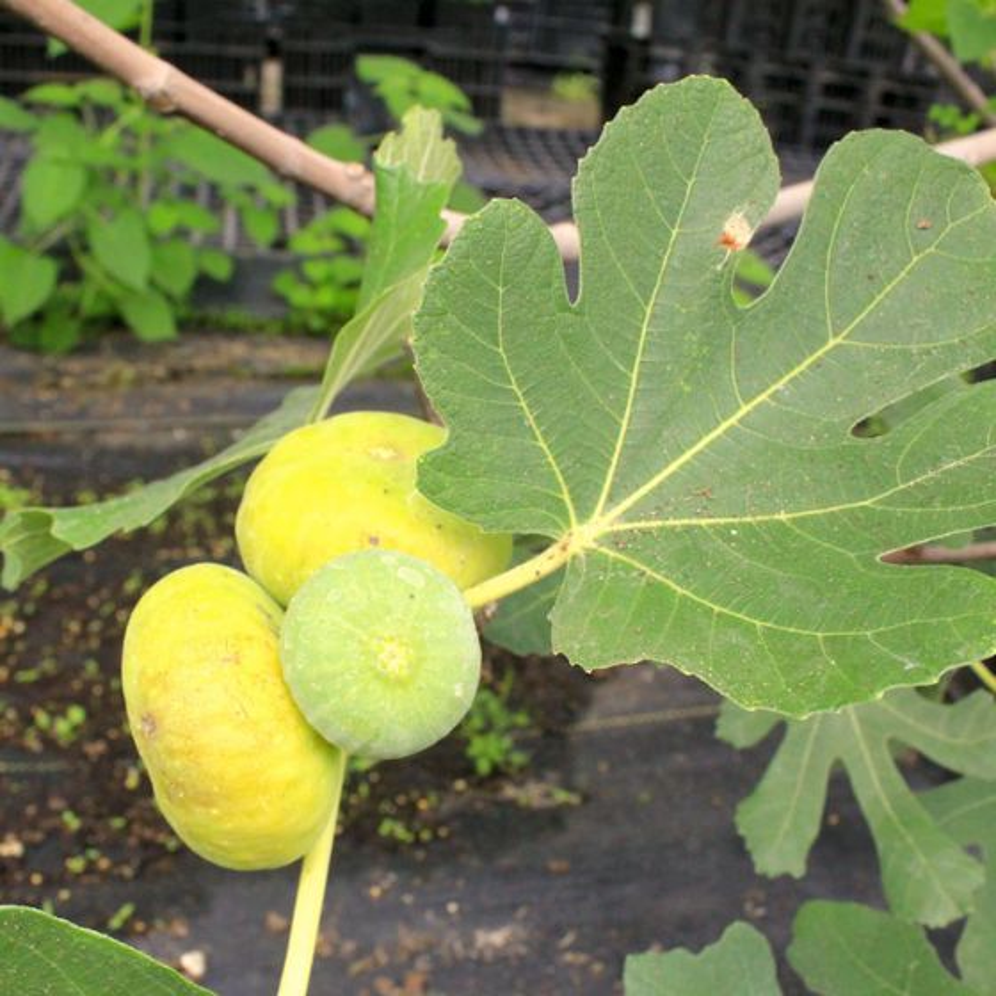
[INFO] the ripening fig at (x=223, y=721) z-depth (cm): 34.0
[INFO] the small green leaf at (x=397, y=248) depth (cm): 40.4
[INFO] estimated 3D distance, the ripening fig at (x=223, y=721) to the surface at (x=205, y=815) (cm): 1.9
